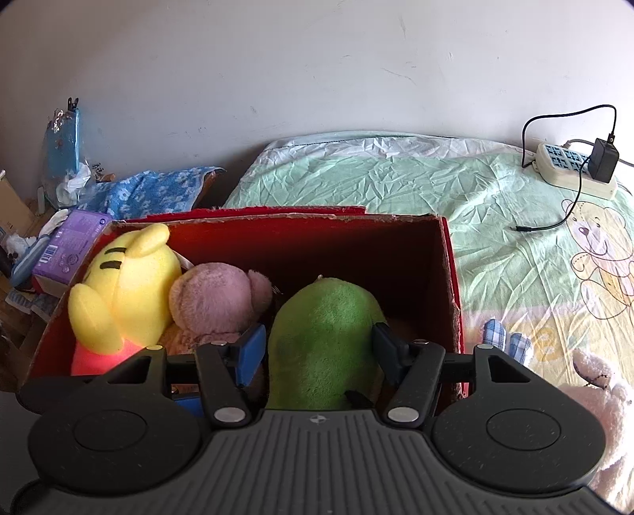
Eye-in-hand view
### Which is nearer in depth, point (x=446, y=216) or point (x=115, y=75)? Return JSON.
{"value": "point (x=446, y=216)"}

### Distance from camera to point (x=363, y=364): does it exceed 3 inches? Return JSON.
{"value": true}

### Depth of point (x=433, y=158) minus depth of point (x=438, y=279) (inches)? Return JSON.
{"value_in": 11}

